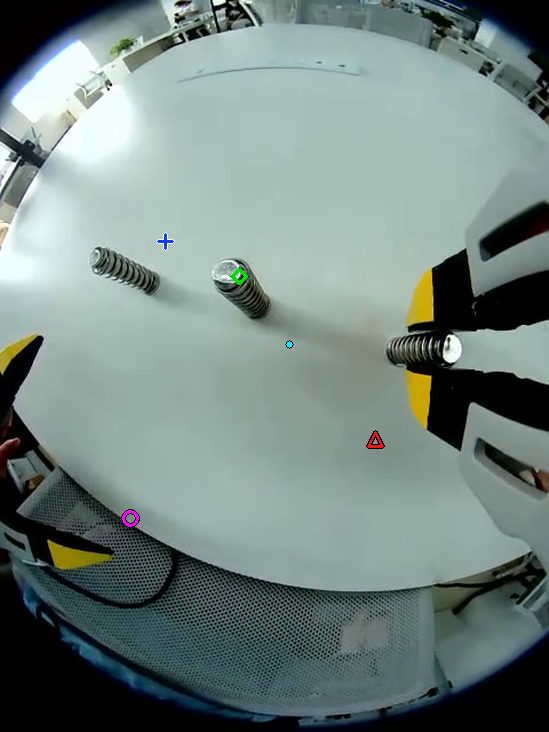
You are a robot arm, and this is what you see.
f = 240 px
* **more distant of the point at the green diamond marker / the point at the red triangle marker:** The point at the red triangle marker
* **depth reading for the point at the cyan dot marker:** 13.9 centimetres
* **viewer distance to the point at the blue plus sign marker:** 14.6 centimetres
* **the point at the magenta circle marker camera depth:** 14.3 centimetres
